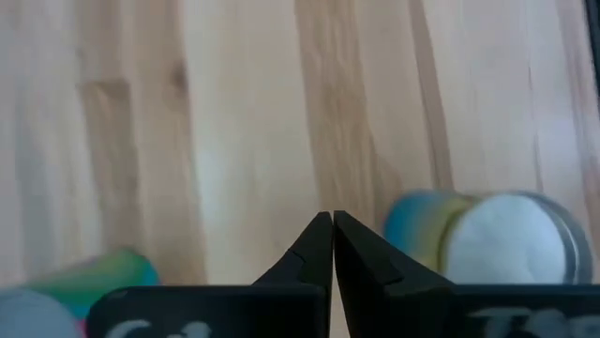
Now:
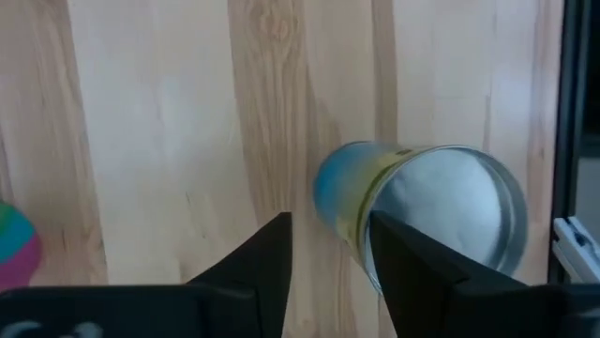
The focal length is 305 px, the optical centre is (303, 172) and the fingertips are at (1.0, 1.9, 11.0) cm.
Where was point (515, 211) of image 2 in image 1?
[578, 248]
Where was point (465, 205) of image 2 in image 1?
[530, 242]
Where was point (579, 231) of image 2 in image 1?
out of view
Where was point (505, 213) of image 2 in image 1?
[569, 249]
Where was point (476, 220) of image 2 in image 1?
[543, 252]
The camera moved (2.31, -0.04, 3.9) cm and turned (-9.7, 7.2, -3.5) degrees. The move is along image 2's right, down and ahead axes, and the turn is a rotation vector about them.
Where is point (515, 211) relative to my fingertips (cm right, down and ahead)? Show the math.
In image 1: (578, 248)
Lens distortion: small
Without the rotation = (578, 248) rotated by (9.7, -7.2, 3.5) degrees = (506, 204)
Parallax in x = 506 − 515 = -9 px, too small to triangulate
Estimated depth ≈ 11.6 cm
Right of the camera = (x − centre x) × depth ÷ focal length = (515 − 303) × 11.6 ÷ 305 = 8.1 cm
Down from the camera = (y − centre y) × depth ÷ focal length = (211 − 172) × 11.6 ÷ 305 = 1.5 cm
From the fingertips = (right, down, depth) − fingertips = (8.1, 1.5, 11.6) − (1.0, 1.9, 11.0) = (7.1, -0.4, 0.6) cm
Between the fingers? no
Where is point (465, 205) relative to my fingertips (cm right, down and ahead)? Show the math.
In image 1: (530, 242)
Lens distortion: small, but the point shifts too little to triangulate reliably
Estimated depth ≈ 11.1 cm
Right of the camera = (x − centre x) × depth ÷ focal length = (465 − 303) × 11.1 ÷ 305 = 5.9 cm
Down from the camera = (y − centre y) × depth ÷ focal length = (205 − 172) × 11.1 ÷ 305 = 1.2 cm
From the fingertips = (right, down, depth) − fingertips = (5.9, 1.2, 11.1) − (1.0, 1.9, 11.0) = (4.9, -0.7, 0.1) cm
Between the fingers? maybe
